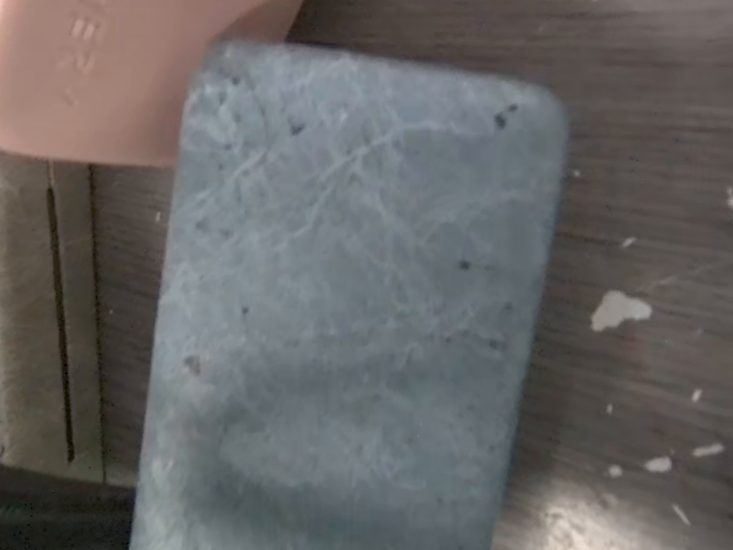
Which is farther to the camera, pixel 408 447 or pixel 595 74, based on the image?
pixel 595 74

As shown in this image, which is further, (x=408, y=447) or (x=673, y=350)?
(x=673, y=350)

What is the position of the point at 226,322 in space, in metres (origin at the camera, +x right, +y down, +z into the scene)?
(-0.023, 0.007, 0.103)

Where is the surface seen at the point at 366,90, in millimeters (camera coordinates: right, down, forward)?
(0, -26, 97)

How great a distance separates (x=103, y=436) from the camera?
20.2 cm

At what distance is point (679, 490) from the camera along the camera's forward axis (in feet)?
0.416

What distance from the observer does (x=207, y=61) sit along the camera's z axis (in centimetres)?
10.1

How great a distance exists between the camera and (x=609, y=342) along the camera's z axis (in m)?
0.130

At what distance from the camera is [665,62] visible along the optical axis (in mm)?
121

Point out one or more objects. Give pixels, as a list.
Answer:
- grey glasses case [349,321]

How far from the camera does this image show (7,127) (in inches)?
4.67

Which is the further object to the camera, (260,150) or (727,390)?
(727,390)

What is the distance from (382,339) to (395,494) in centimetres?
2.3

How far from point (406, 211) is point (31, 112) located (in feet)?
0.247

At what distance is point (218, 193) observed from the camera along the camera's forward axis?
3.98 inches

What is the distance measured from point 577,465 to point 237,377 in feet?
0.244

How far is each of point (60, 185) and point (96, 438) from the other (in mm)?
73

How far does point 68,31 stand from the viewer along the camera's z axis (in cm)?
11.5
